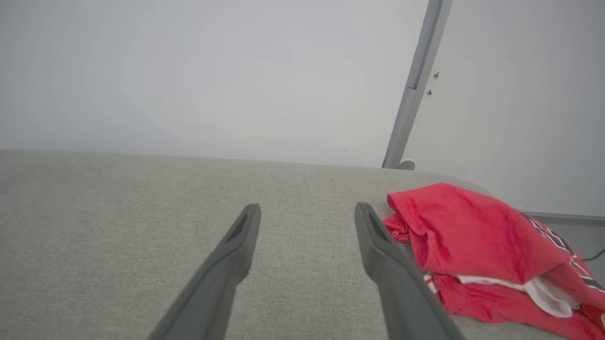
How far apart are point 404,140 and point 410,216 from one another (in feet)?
1.379

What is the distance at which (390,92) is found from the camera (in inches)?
19.99

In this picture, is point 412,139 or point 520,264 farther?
point 412,139

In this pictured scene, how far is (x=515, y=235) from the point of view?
0.740ft

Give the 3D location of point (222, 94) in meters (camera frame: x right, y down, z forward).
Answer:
(-0.169, -0.161, 0.497)

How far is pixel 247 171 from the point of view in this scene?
1.200 ft

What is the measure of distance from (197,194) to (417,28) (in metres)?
0.501

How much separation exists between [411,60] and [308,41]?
217 millimetres

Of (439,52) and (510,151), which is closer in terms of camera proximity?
(439,52)

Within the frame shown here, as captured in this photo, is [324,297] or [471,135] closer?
[324,297]

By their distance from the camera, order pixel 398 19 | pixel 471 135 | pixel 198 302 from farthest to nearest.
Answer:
pixel 471 135, pixel 398 19, pixel 198 302

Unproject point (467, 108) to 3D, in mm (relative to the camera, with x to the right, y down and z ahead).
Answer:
(417, -155, 578)

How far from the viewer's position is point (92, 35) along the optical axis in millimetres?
412

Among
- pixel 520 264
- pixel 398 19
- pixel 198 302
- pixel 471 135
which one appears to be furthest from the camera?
pixel 471 135

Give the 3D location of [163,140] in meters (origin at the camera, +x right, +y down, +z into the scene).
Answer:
(-0.328, -0.068, 0.548)

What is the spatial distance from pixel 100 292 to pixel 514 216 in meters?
0.409

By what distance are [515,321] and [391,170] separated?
24.7 centimetres

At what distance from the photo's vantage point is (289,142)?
564 mm

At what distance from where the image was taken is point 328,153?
0.583 m

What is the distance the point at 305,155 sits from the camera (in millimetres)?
585

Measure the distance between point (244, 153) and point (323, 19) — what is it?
0.335 m

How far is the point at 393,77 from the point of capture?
492 mm

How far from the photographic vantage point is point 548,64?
1.675 ft
